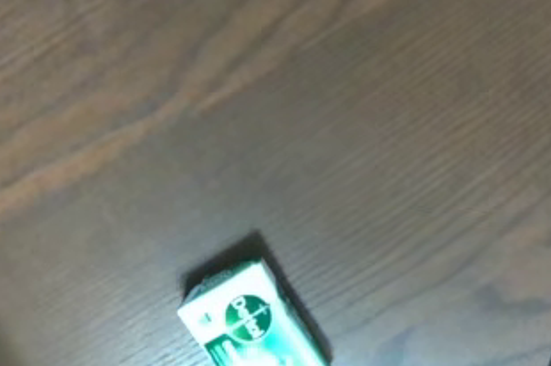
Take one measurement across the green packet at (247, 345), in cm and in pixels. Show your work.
True size ≈ 5.4 cm
Endpoints: (217, 365), (297, 315)
Size in pixels = √((297 − 217)² + (365 − 315)²) = 94 px
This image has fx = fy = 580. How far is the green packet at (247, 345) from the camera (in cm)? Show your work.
Distance = focal length × true size / size in pixels = 580 × 5.4 / 94 = 33.3 cm
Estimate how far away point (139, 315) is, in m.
0.36
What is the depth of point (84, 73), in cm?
34.7
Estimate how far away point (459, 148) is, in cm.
34.7
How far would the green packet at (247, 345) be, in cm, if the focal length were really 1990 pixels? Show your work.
Distance = focal length × true size / size in pixels = 1990 × 5.4 / 94 = 114.3 cm
